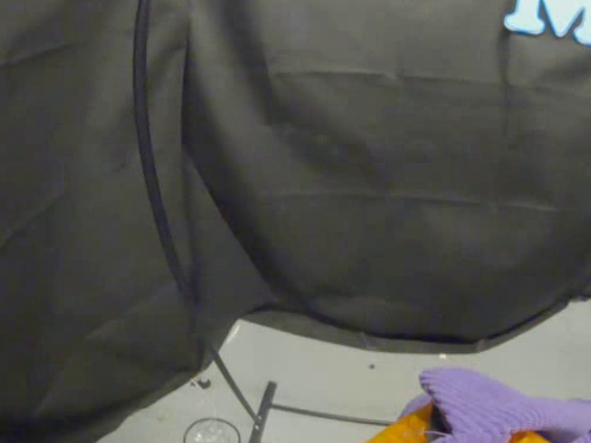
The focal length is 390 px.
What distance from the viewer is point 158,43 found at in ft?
3.020

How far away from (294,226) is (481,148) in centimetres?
62.5

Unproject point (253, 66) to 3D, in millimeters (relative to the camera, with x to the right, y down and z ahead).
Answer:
(-151, -478, 987)

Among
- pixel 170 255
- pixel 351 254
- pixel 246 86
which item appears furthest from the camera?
pixel 351 254

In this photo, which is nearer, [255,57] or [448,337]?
[255,57]

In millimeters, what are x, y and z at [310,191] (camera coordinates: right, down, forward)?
(42, -98, 1124)

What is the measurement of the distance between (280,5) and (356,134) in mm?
475

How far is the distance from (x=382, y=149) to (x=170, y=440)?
1229 mm

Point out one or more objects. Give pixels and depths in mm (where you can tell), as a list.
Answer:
- clear bag (209,435)
- black rack tube (140,78): 481 mm

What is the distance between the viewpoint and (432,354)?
1.174 metres

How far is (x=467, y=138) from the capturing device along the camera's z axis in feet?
3.026

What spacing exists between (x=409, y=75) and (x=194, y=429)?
135.6 cm

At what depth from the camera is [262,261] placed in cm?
131.1

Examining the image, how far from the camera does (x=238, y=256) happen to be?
1352mm

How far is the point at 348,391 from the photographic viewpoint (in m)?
1.107

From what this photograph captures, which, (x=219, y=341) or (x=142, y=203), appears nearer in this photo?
(x=142, y=203)

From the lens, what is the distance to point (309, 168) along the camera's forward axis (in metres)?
1.087

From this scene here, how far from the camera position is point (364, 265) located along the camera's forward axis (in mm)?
1214
